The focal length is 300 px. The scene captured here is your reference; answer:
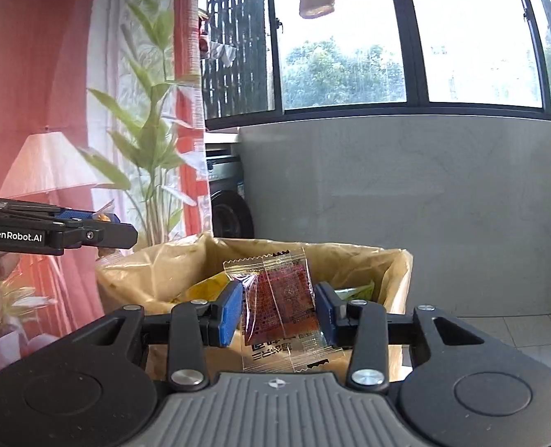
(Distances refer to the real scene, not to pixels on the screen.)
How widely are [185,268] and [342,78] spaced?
137.0cm

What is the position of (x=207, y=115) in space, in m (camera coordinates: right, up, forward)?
(-0.423, 0.666, 1.801)

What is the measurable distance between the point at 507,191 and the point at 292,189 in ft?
3.44

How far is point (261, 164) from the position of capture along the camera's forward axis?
155.4 cm

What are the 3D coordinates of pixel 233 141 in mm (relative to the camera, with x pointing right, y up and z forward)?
(-209, 410, 1496)

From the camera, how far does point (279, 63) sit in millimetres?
1510

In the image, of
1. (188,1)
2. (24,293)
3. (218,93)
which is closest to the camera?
(24,293)

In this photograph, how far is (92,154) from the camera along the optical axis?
57.3 cm

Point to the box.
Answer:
(362,267)

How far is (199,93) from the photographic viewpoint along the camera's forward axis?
83.8 cm

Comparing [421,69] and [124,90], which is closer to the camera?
[124,90]

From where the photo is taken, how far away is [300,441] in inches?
1.64

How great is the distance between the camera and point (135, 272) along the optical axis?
0.33 meters

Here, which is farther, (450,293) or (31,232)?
(450,293)

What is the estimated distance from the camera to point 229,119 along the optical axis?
1673mm

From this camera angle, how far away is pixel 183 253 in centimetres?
40.4

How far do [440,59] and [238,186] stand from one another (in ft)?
3.98

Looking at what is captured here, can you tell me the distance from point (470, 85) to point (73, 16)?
5.171 ft
